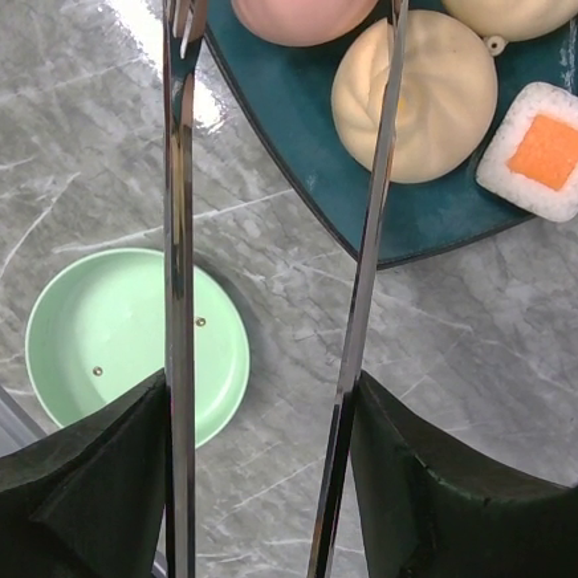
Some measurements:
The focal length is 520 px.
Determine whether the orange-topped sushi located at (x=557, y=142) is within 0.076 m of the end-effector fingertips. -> no
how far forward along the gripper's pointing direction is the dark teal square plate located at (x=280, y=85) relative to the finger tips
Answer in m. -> 0.13
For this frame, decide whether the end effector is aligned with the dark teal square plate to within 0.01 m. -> no
